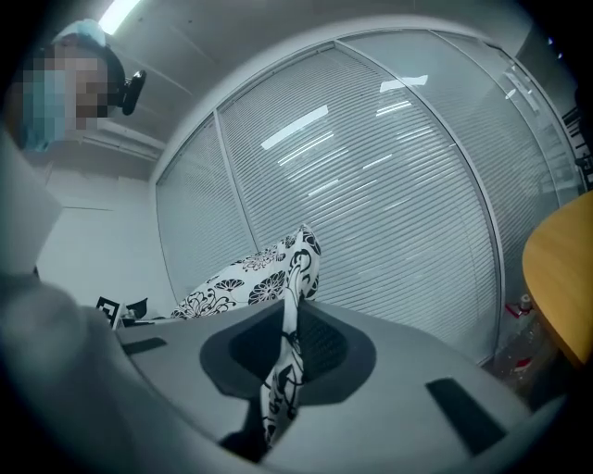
The picture puts pixel (424, 185) at a depth of 9.8 in.
Seen from the camera, pixel (422, 168) lies at a depth of 9.6 in.
The Euclidean distance from pixel (424, 185) to pixel (422, 168) measures 1.7 in.
